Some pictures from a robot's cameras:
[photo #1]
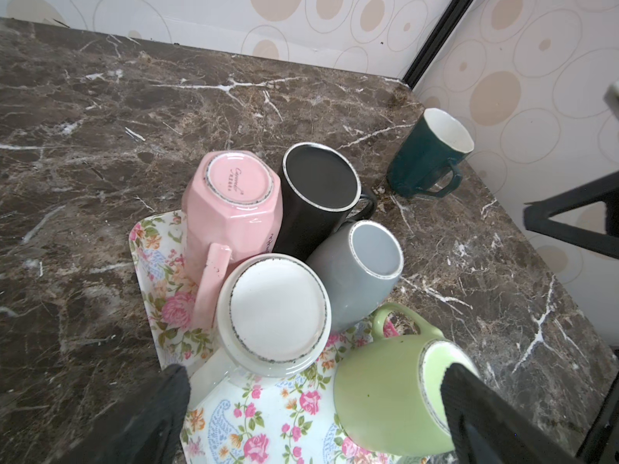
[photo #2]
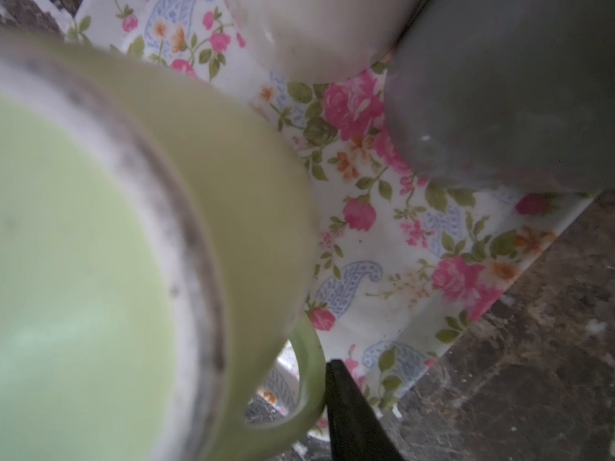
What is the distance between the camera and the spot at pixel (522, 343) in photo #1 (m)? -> The spot at pixel (522, 343) in photo #1 sits 0.367 metres from the camera.
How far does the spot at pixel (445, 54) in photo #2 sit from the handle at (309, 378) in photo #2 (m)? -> Measured point to point, the handle at (309, 378) in photo #2 and the spot at pixel (445, 54) in photo #2 are 0.101 metres apart.
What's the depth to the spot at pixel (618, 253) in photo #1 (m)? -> The range from the camera to the spot at pixel (618, 253) in photo #1 is 0.171 metres.
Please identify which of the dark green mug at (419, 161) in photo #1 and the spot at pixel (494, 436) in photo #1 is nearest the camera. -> Between the dark green mug at (419, 161) in photo #1 and the spot at pixel (494, 436) in photo #1, the one closer to the camera is the spot at pixel (494, 436) in photo #1.
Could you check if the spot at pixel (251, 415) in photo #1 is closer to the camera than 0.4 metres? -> yes
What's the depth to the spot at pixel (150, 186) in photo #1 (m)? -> The spot at pixel (150, 186) in photo #1 lies at roughly 0.285 metres from the camera.
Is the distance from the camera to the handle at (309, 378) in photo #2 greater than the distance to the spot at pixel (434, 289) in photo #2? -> no
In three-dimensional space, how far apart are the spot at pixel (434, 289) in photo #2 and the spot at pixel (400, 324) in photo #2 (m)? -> The direct distance between the spot at pixel (434, 289) in photo #2 and the spot at pixel (400, 324) in photo #2 works out to 0.023 metres.
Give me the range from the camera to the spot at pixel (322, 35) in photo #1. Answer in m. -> The distance between the camera and the spot at pixel (322, 35) in photo #1 comes out to 0.547 metres.
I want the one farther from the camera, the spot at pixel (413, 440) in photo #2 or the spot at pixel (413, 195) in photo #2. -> Of the two, the spot at pixel (413, 440) in photo #2 and the spot at pixel (413, 195) in photo #2, the farther is the spot at pixel (413, 440) in photo #2.
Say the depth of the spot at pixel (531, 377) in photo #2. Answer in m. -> The distance from the camera to the spot at pixel (531, 377) in photo #2 is 0.144 metres.
